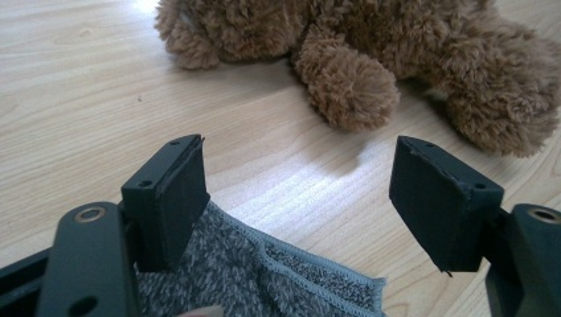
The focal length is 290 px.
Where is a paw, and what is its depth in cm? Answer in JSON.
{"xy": [347, 90], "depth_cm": 18.4}
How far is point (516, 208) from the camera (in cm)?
6.8
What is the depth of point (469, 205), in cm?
7.0
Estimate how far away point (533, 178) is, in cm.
22.5
